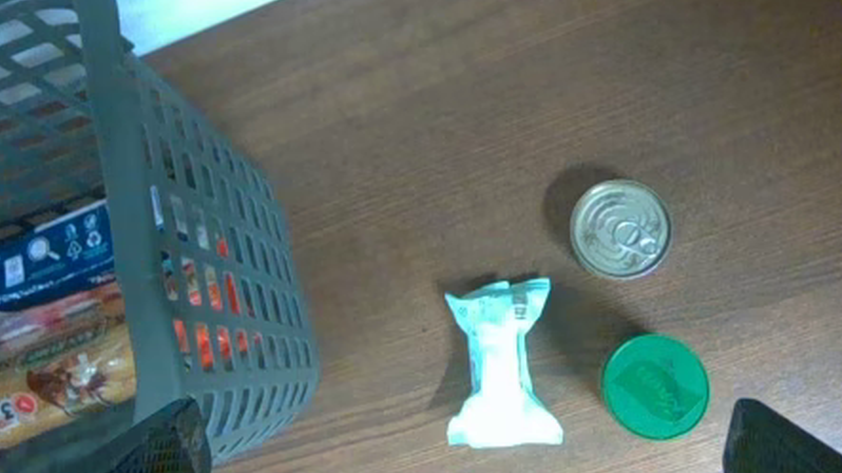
(1) Sideways move to line up with the tin can at (x=620, y=217), please. A rough figure will do. Spell it out.
Solution: eleven centimetres to the right
(2) How far does the hand have to reach forward to get level with the basket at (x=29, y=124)? A rough figure will do. Spell it out.
Solution: thirty-three centimetres
(3) Is the gripper more to the left than the basket is? Return a boolean.
Solution: false
(4) How much reach is still needed along the approach axis to get level with the tin can at (x=620, y=217)? A rough figure will do. Spell it out.
Solution: thirty-five centimetres
